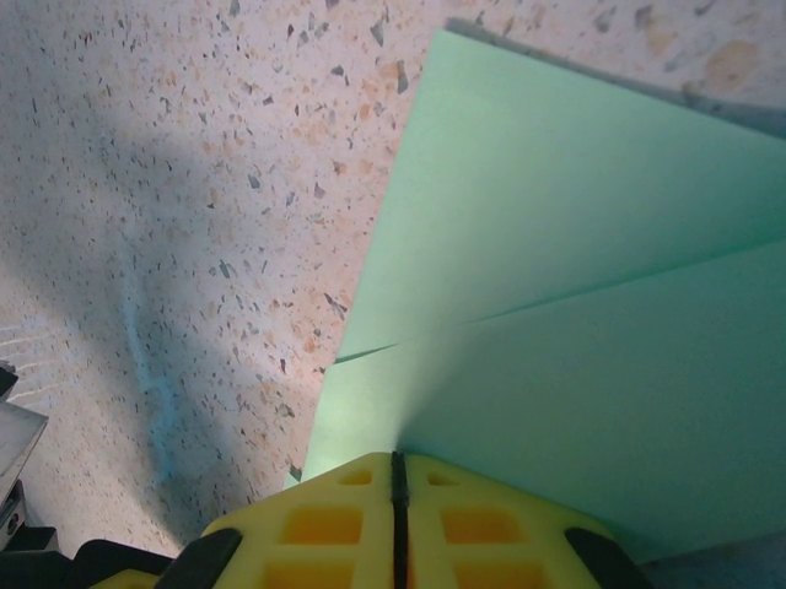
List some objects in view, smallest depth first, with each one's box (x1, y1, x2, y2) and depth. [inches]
green paper sheet: [305, 242, 786, 561], 2.4 in
green paper sheet: [339, 32, 786, 361], 2.6 in

